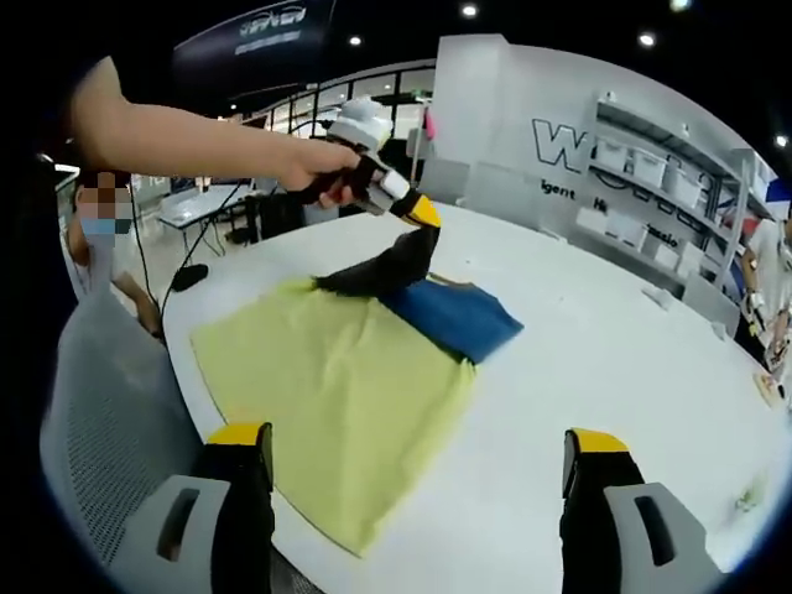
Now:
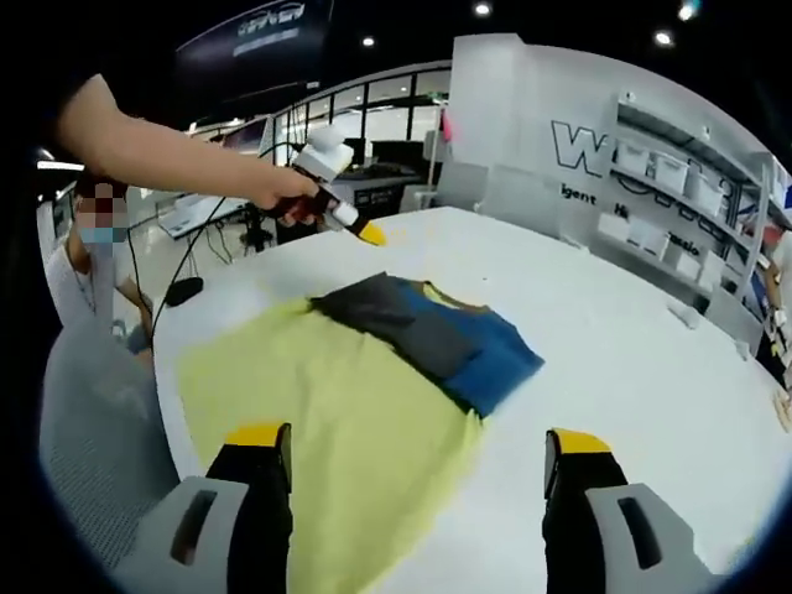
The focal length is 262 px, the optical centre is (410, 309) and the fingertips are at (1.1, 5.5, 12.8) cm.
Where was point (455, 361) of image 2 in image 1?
[448, 323]
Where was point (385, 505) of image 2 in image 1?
[397, 440]
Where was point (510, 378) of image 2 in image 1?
[495, 336]
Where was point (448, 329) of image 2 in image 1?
[439, 300]
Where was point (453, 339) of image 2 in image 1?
[445, 307]
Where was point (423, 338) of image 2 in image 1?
[420, 306]
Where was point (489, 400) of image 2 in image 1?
[479, 352]
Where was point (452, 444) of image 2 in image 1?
[449, 387]
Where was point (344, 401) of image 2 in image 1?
[355, 357]
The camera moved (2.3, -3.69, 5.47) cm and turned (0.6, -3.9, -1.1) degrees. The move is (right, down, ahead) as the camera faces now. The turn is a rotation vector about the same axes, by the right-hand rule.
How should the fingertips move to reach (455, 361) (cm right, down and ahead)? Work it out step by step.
In image 1: (448, 323)
Lens distortion: small
With the camera's turn undone = (448, 323) rotated by (-0.6, 3.9, 1.1) degrees = (466, 327)
Parallax in y = 327 - 361 = -34 px
Pixels from centre = 327 - 309 = 18 px
Depth = (focal length * move down - pixels from centre * move ahead) / parallax = (262 * (-3.69) - 18 * 5.47) / (-34) = (-966.78 - 98.46) / (-34) = -1065.24 / (-34) = 31.3 cm
Right of the camera: about 5.6 cm
Down from the camera: about 6.4 cm
From the fingertips = (right, down, depth) - fingertips = (5.6, 6.4, 31.3) - (1.1, 5.5, 12.8) = (4.5, 0.9, 18.5) cm
Between the fingers? no
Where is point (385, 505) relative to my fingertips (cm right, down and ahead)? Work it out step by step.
In image 1: (397, 440)
Lens distortion: too large to triangulate
Depth: about 16.9 cm
Right of the camera: about -2.0 cm
Down from the camera: about 16.0 cm
From the fingertips = (right, down, depth) - fingertips = (-2.0, 16.0, 16.9) - (1.1, 5.5, 12.8) = (-3.1, 10.5, 4.1) cm
Between the fingers? no
